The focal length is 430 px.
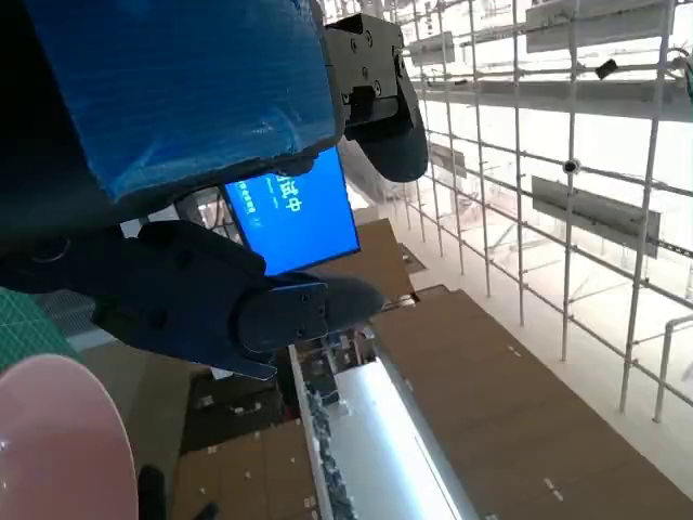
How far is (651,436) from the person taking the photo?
2683 millimetres

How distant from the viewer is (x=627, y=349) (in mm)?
3015

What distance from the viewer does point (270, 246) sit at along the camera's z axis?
1366mm

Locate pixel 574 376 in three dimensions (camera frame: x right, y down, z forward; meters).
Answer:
(1.784, 0.885, 3.280)

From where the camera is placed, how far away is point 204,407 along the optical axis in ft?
10.570

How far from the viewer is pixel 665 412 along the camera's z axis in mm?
2796

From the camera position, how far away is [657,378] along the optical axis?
2810 mm

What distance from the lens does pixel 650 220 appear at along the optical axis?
2777mm

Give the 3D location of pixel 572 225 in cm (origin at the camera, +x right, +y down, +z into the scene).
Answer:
(181.7, -29.5, 337.7)

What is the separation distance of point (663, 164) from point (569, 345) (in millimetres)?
1571

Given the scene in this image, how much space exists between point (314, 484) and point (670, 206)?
9.189 ft

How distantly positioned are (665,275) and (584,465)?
1397 millimetres

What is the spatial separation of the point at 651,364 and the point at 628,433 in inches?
20.78

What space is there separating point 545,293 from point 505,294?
18.79 inches

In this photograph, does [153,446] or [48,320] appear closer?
[48,320]

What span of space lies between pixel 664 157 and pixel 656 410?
1.630m

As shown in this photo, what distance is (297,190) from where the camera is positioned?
1.304 m

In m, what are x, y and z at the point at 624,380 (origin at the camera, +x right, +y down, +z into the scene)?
(1.993, 0.843, 3.003)

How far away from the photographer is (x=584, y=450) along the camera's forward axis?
7.989 ft

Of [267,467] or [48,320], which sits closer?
[48,320]
